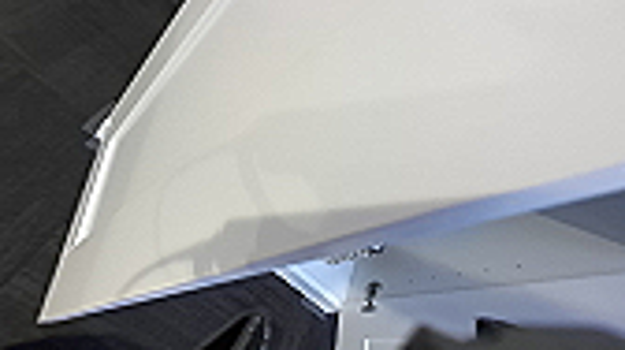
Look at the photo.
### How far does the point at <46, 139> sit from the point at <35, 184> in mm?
96

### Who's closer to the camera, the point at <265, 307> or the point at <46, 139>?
point at <46, 139>

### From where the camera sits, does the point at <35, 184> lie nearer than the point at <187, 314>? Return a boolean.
true

